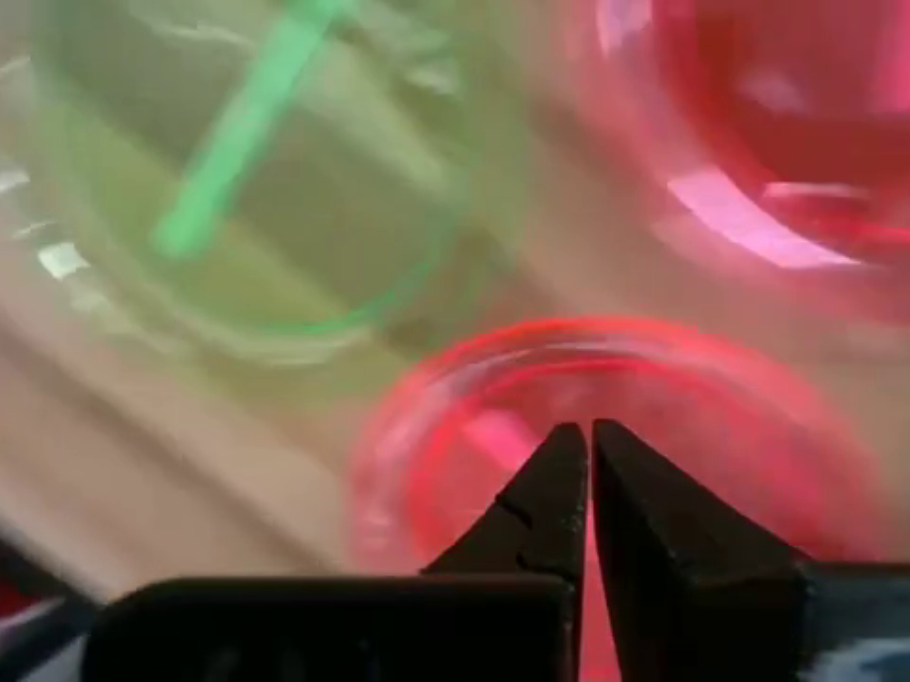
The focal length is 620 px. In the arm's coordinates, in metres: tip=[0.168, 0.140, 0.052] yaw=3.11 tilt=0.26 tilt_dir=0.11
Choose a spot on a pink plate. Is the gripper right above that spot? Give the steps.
Pink plate: pixel (630, 410)
Spot straight below the gripper: (629, 322)
Gap right in the picture ~ 0.002 m
Gap up in the picture ~ -0.027 m
Picture right, in the arm's axes = (cos(yaw), sin(yaw)) = (cos(3.11), sin(3.11)) = (-1.000, 0.032)
Picture up, in the arm's axes = (-sin(yaw), cos(yaw)) = (-0.032, -1.000)
Move = gap right * picture right + gap up * picture up = 0.002 * (-1.000, 0.032) + (-0.027) * (-0.032, -1.000) = (-0.001, 0.027) m
Target = tip + move = (0.168, 0.140) + (-0.001, 0.027) = (0.167, 0.167) m
Distance to move = sqrt((-0.001)**2 + 0.027**2) = 0.027 m
Lined up (within 0.02 m)? 0.027 >= 0.02, so no
